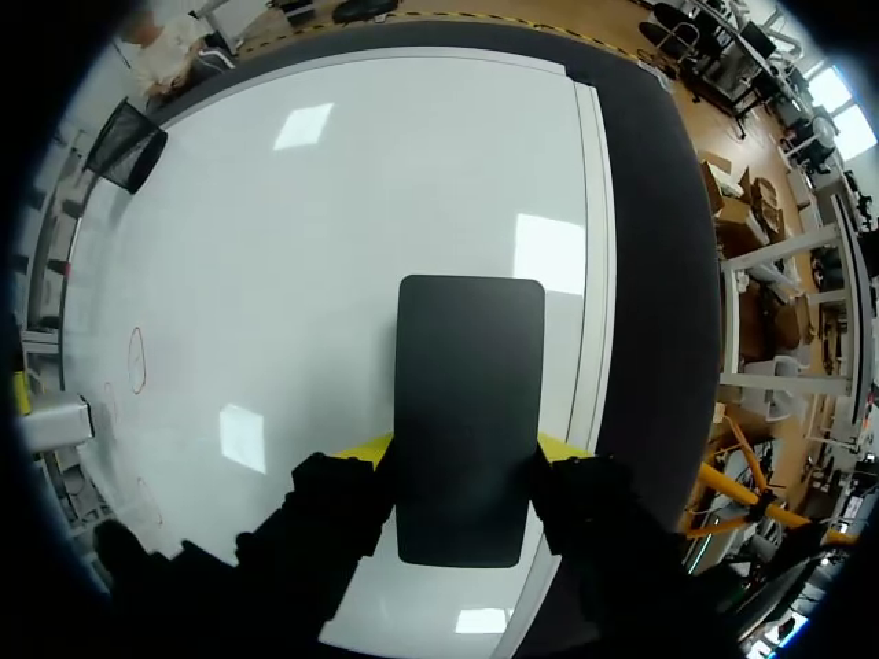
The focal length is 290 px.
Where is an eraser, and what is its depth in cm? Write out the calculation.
Pixel: (467, 385)
Opposite edges: (394, 415), (537, 428)
Size in the image = √((537 - 394)² + (428 - 415)²) = 144 px
Real size ≈ 4.6 cm
Distance = focal length × real size / size in the image = 290 × 4.6 / 144 = 9.3 cm
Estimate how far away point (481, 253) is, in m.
0.13
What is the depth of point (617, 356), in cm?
13.2
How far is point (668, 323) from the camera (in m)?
0.13
